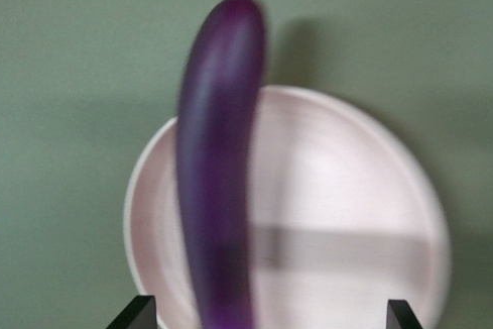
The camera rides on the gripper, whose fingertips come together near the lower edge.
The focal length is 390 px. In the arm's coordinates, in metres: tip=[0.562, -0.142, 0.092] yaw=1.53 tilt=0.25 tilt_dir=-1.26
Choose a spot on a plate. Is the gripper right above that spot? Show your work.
Plate: pixel (348, 222)
Where the gripper would land: (313, 248)
Offset right in the image ≈ 0.022 m
Offset up in the image ≈ 0.018 m
Image right, in the arm's axes = (cos(yaw), sin(yaw)) = (cos(1.53), sin(1.53)) = (0.041, 0.999)
Image up, in the arm's axes = (-sin(yaw), cos(yaw)) = (-0.999, 0.041)
Move = offset right × image right + offset up × image up = 0.022 × (0.041, 0.999) + 0.018 × (-0.999, 0.041) = (-0.017, 0.023) m
Goal = tip + move = (0.562, -0.142) + (-0.017, 0.023) = (0.545, -0.119) m
Distance to move = √((-0.017)² + 0.023²) = 0.029 m
Lined up (within 0.02 m)? 0.029 ≥ 0.02, so no
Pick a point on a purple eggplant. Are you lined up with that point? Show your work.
Purple eggplant: pixel (225, 68)
Where the gripper would land: (313, 248)
Offset right in the image ≈ -0.029 m
Offset up in the image ≈ 0.107 m
Image right, in the arm's axes = (cos(yaw), sin(yaw)) = (cos(1.53), sin(1.53)) = (0.041, 0.999)
Image up, in the arm's axes = (-sin(yaw), cos(yaw)) = (-0.999, 0.041)
Move = offset right × image right + offset up × image up = -0.029 × (0.041, 0.999) + 0.107 × (-0.999, 0.041) = (-0.108, -0.025) m
Goal = tip + move = (0.562, -0.142) + (-0.108, -0.025) = (0.454, -0.167) m
Distance to move = √((-0.108)² + (-0.025)²) = 0.111 m
Lined up (within 0.02 m)? 0.111 ≥ 0.02, so no
